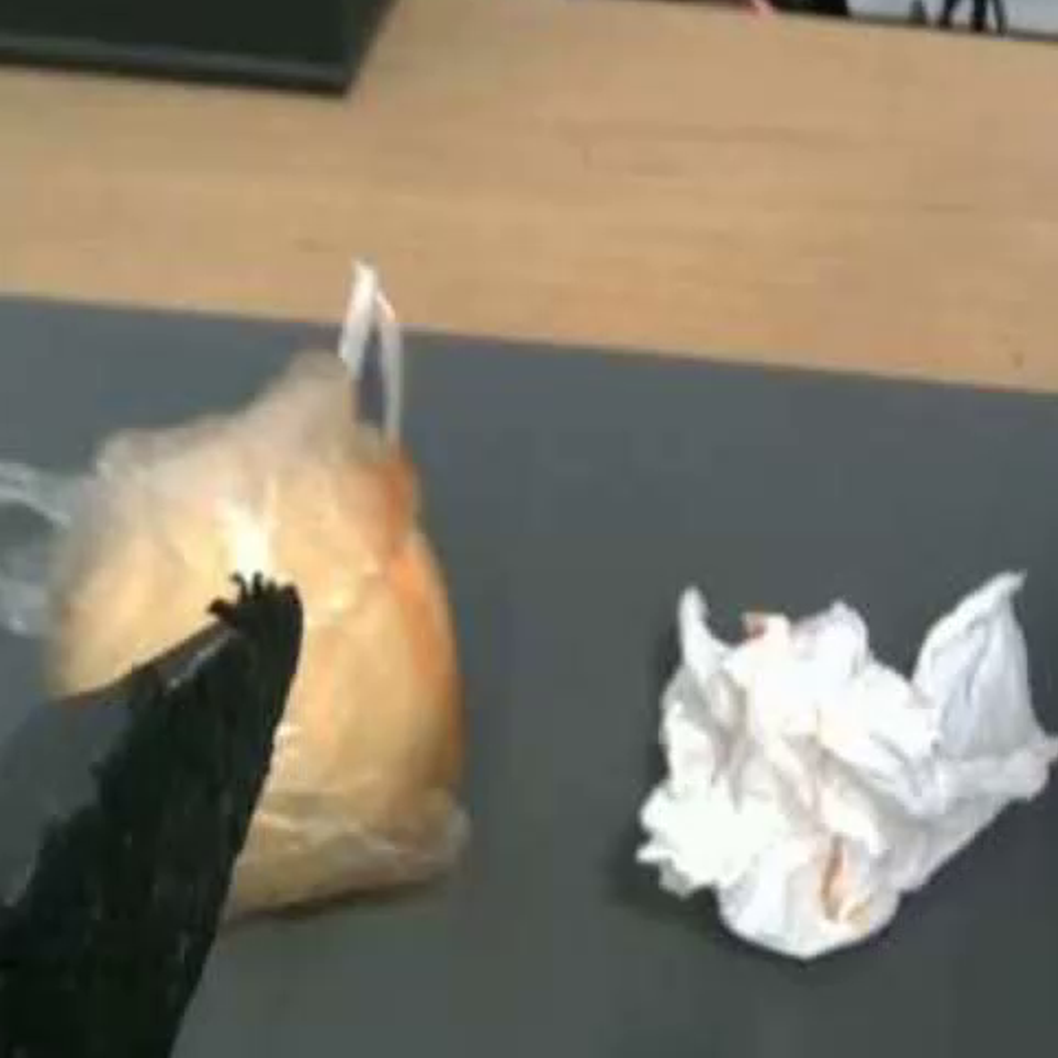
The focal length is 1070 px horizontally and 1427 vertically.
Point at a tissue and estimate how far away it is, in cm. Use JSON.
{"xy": [830, 778], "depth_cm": 20.8}
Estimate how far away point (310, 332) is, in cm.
33.6
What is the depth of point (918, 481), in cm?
31.6
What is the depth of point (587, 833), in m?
0.232
